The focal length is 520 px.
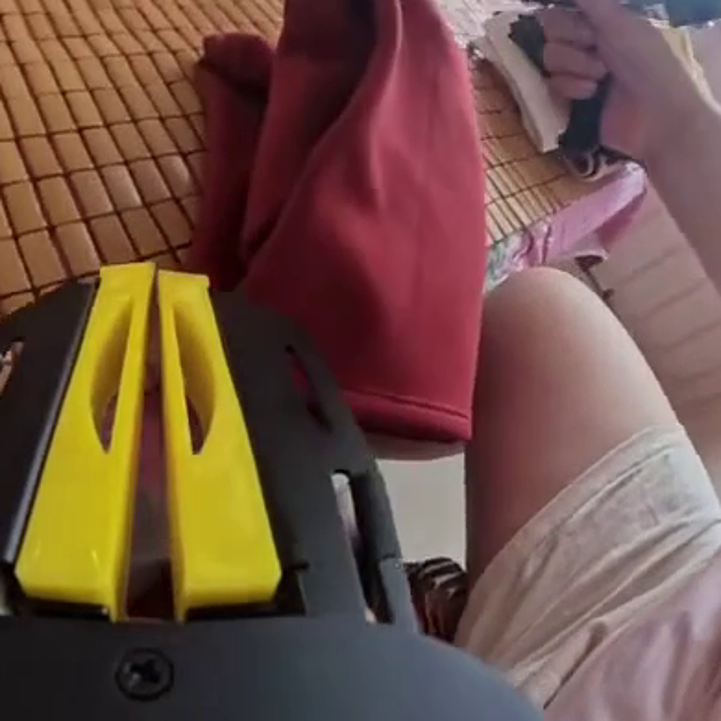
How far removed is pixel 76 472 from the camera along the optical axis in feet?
0.224

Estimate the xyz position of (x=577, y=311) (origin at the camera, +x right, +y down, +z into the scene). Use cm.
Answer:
(20.9, -3.9, 49.4)

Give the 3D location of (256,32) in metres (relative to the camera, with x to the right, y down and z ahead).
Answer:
(-0.090, -0.345, 0.477)

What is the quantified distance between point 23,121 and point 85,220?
0.100 metres

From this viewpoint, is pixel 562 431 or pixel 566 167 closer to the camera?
pixel 562 431

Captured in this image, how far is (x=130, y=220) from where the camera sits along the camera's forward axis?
1.043ft

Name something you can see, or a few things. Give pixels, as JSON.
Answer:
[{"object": "bunched red long-sleeve garment", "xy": [363, 174]}]

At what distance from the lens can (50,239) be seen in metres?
0.278

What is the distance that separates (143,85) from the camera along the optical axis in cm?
36.8

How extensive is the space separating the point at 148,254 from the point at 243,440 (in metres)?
0.277

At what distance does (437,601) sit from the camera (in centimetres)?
38.3

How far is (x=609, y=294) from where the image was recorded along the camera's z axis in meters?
1.899

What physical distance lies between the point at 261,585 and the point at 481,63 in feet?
2.811

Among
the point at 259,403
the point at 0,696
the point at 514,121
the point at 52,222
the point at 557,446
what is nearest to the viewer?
the point at 0,696

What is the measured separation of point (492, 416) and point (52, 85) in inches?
18.26

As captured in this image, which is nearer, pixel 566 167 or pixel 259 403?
pixel 259 403

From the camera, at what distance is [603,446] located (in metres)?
0.392

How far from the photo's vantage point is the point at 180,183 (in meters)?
0.352
